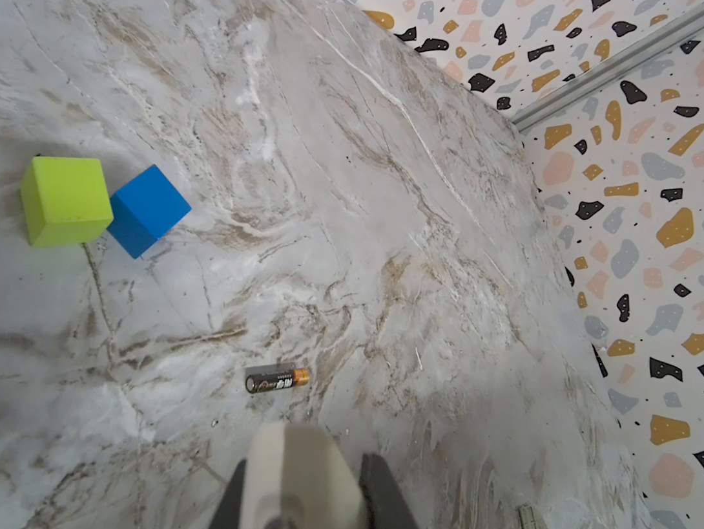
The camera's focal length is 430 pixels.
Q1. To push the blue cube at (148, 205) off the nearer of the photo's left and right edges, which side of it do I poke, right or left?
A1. right

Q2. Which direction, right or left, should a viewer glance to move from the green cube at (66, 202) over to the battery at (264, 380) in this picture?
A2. right

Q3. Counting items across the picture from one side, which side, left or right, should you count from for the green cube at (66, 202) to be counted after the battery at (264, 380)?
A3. right

